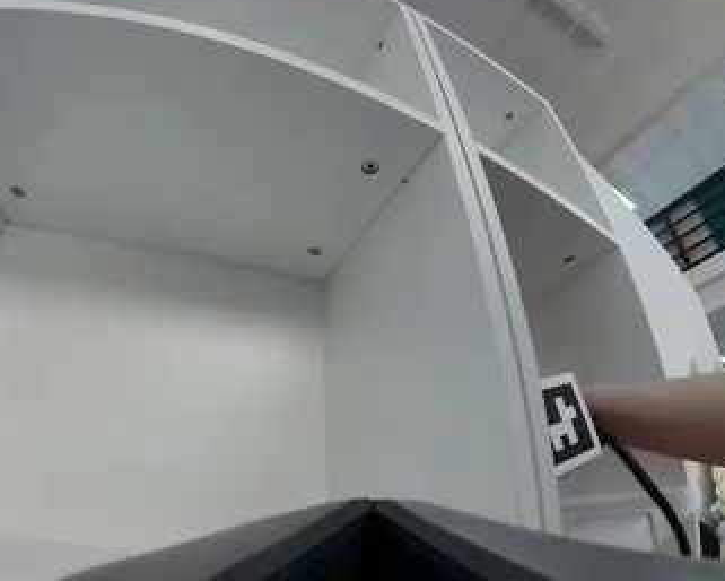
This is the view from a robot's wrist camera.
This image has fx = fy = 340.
Q1. Determine the distance from point (66, 172) to point (617, 401). Use m. Tell me briefly.
A1. Close to 0.50 metres.

Q2. Check: the shelf @ (161, 179) nearer than 0.5 metres to camera? (Use "null" if it's out of view.)
A2. yes

Q3. Can you measure point (369, 457) to point (254, 453)? Use m. Tell me briefly.
A3. Approximately 0.12 metres.

